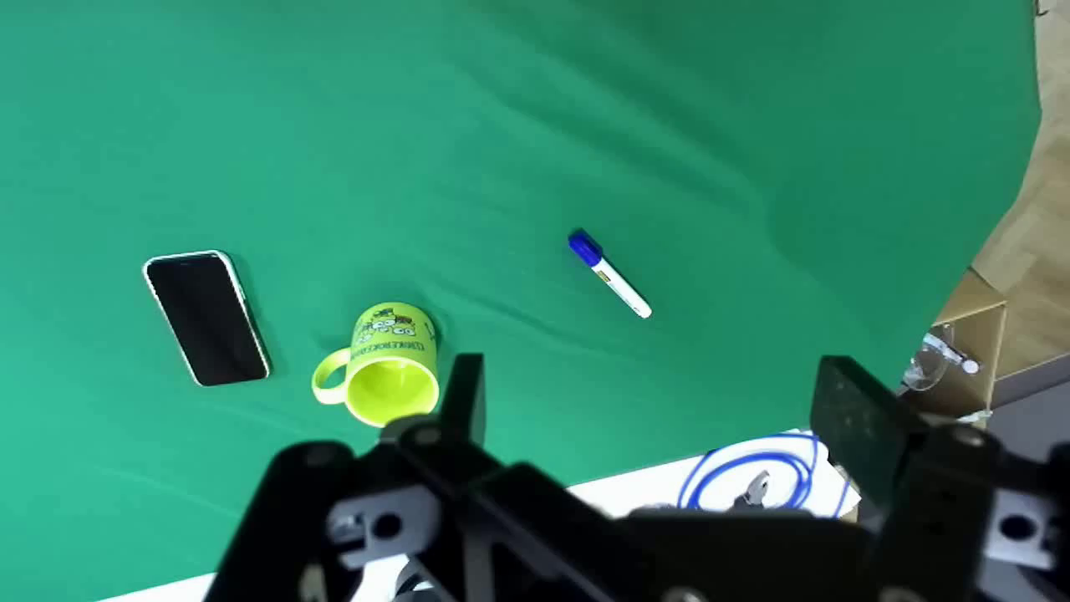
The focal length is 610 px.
Is the phone closer to the image's left edge than to its right edge? Format: JSON
Answer:
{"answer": "yes"}
Is the phone closer to the image's right edge than to its left edge? Format: JSON
Answer:
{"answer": "no"}
